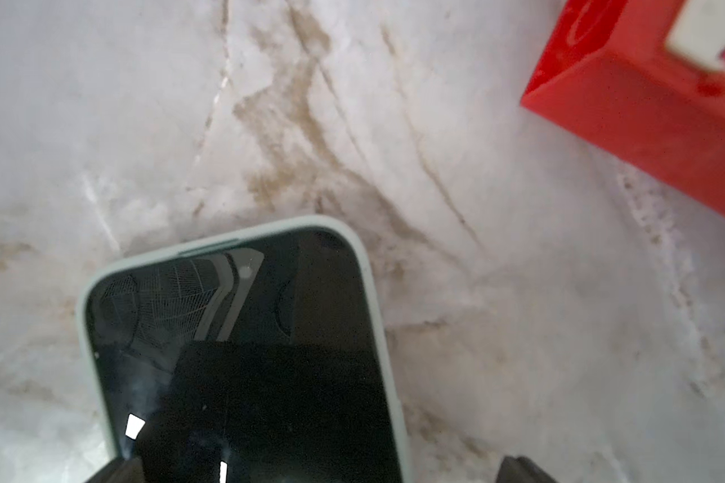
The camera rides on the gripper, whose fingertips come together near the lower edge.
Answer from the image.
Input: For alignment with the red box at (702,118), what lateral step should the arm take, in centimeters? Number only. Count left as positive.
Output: -7.4
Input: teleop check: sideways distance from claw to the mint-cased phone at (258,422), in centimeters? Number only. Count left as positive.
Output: 1.7
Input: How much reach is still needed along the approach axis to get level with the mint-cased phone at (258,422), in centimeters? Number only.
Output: 0.7
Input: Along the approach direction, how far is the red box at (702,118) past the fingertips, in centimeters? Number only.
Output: 1.6
